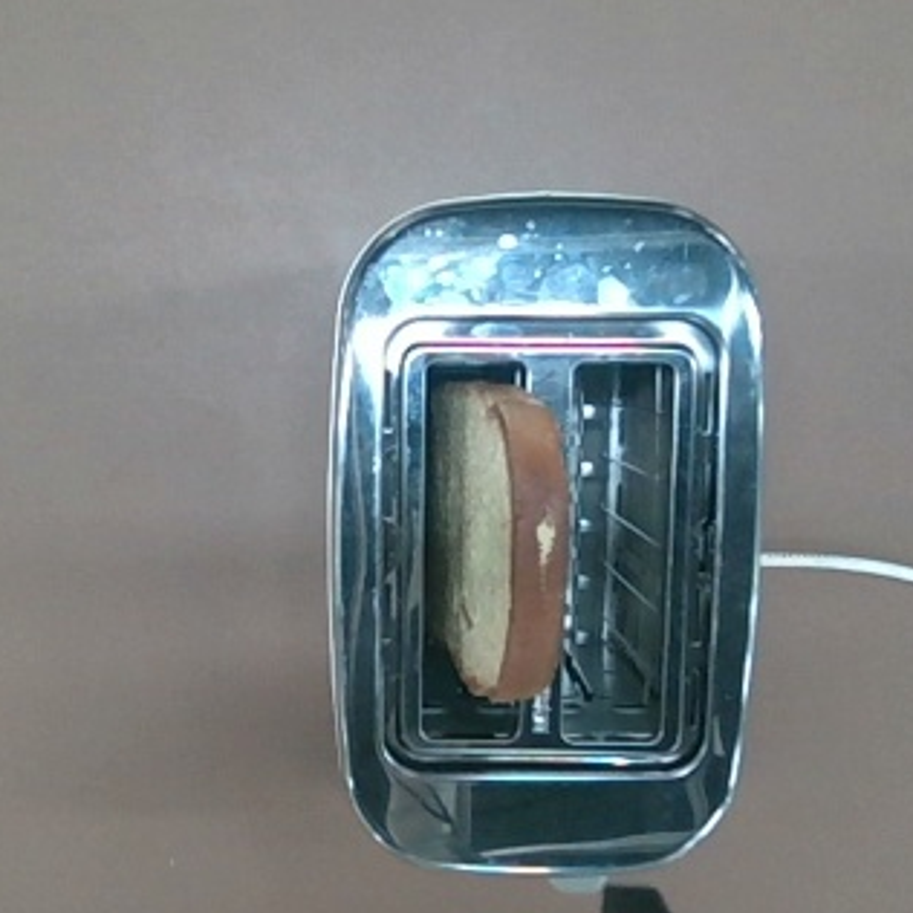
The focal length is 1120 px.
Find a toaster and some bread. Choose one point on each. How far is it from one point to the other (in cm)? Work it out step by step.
Toaster: pixel (547, 804), depth ≈ 41.3 cm
Bread: pixel (501, 538), depth ≈ 36.2 cm
Difference in the image plane ≈ 10.3 cm
Depth difference = 41.3 - 36.2 = 5.1 cm
Total distance = √(difference in the image plane² + depth difference²) = √(10.3² + 5.1²) = 11.5 cm
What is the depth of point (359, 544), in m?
0.41
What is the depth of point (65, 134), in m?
0.57
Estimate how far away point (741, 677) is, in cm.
40.9
